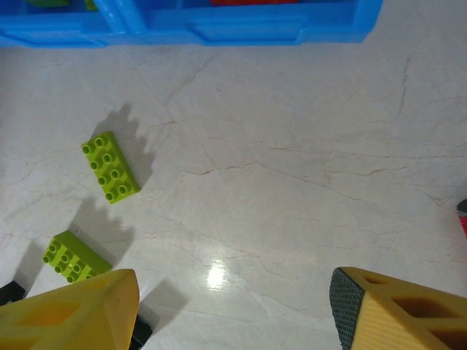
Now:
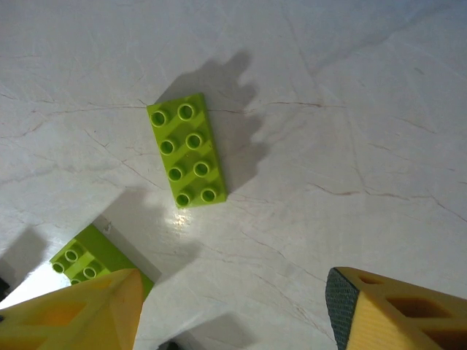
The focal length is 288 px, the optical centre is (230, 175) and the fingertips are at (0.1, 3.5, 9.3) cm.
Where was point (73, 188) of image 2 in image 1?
[54, 207]
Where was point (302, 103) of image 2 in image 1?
[164, 123]
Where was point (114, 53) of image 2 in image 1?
[63, 120]
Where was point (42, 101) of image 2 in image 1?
[30, 156]
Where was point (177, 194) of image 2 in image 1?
[106, 193]
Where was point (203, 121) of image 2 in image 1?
[111, 146]
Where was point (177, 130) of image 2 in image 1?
[99, 154]
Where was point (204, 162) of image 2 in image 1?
[115, 169]
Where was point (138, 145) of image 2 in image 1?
[84, 170]
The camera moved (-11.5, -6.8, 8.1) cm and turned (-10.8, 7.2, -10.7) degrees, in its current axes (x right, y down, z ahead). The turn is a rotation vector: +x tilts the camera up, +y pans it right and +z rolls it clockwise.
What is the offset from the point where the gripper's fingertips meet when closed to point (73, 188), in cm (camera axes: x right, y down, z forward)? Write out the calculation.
In image 1: (54, 207)
Lens distortion: small
Without the rotation = (54, 207) rotated by (10.8, -7.2, 10.7) degrees = (0, 113)
Parallax in y = 113 - 188 = -75 px
Pixels from centre = 113 - 175 = -62 px
Depth = (focal length · move down - pixels from centre · move ahead) / parallax = (288 · (-6.8) - (-62) · 8.1) / (-75) = (-1958.4 - (-502.2)) / (-75) = -1456.2 / (-75) = 19.4 cm
Right of the camera = (x - centre x) · depth / focal length = (73 - 230) · 19.4 / 288 = -10.6 cm
Down from the camera = (y - centre y) · depth / focal length = (188 - 175) · 19.4 / 288 = 0.9 cm
Offset = (right, down, depth) - fingertips = (-10.6, 0.9, 19.4) - (0.1, 3.5, 9.3) = (-10.7, -2.6, 10.1) cm
Between the fingers? no
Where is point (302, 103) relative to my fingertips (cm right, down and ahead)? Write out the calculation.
In image 1: (164, 123)
Lens distortion: small
Without the rotation = (164, 123) rotated by (10.8, -7.2, 10.7) degrees = (137, 45)
Parallax in x = 137 - 302 = -165 px
Pixels from centre = 137 - 230 = -93 px
Depth = (focal length · move right - pixels from centre · move ahead) / parallax = (288 · (-11.5) - (-93) · 8.1) / (-165) = (-3312 - (-753.3)) / (-165) = -2558.7 / (-165) = 15.5 cm
Right of the camera = (x - centre x) · depth / focal length = (302 - 230) · 15.5 / 288 = 3.9 cm
Down from the camera = (y - centre y) · depth / focal length = (103 - 175) · 15.5 / 288 = -3.9 cm
Offset = (right, down, depth) - fingertips = (3.9, -3.9, 15.5) - (0.1, 3.5, 9.3) = (3.8, -7.4, 6.2) cm
Between the fingers? no
